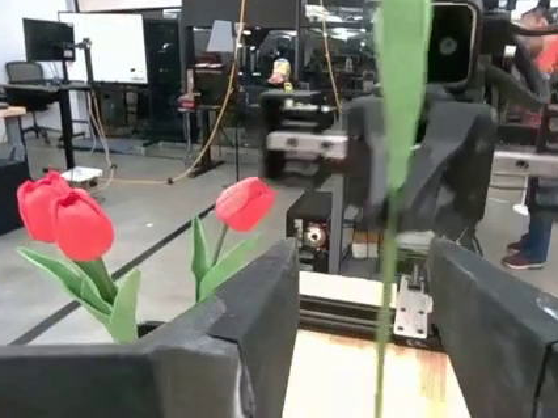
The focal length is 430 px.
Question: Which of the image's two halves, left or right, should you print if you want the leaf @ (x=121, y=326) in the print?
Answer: left

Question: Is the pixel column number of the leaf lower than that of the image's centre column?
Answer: yes

